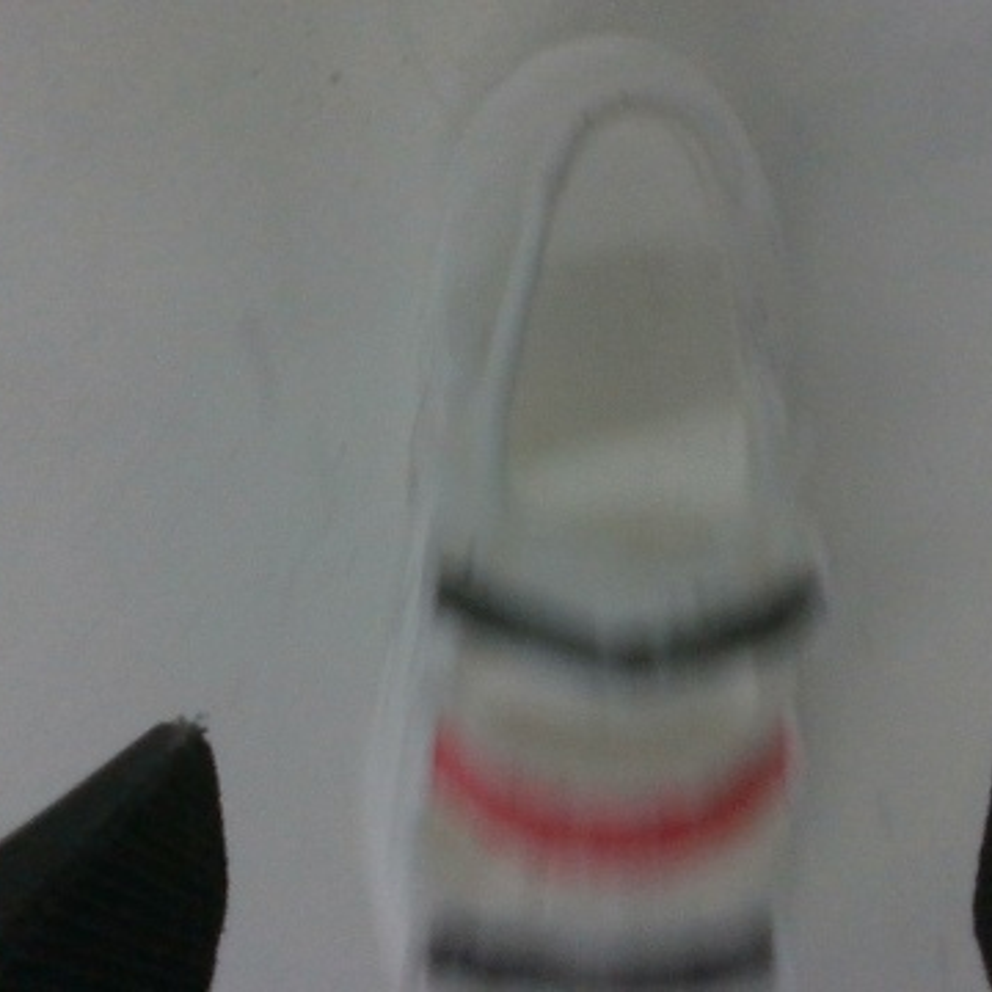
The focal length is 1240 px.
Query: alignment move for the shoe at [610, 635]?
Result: 4 mm to the right, 1 mm up.
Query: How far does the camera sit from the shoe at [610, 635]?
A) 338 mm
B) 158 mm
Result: B
